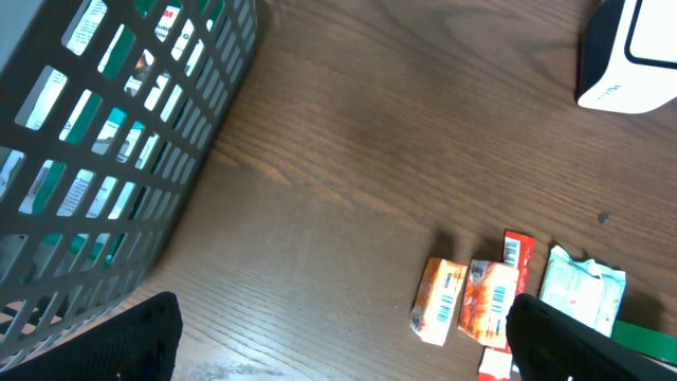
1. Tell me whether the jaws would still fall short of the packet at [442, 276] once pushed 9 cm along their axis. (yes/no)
Yes
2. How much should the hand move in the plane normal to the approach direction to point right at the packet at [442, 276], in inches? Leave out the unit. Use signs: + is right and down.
+3.7, +5.3
